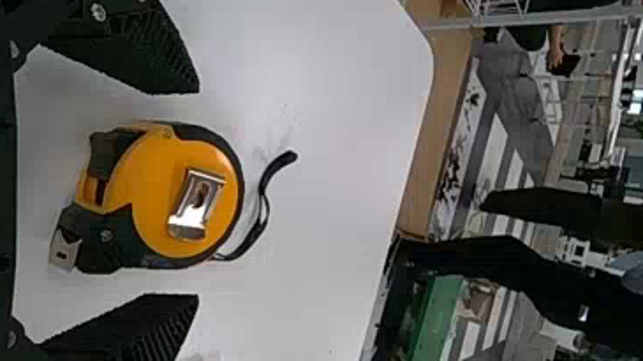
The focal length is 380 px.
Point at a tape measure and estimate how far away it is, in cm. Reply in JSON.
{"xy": [150, 217], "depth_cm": 17.4}
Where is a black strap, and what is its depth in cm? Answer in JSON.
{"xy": [286, 159], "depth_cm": 27.0}
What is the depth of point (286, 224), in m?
0.305
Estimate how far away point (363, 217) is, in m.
0.396
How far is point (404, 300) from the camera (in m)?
2.434
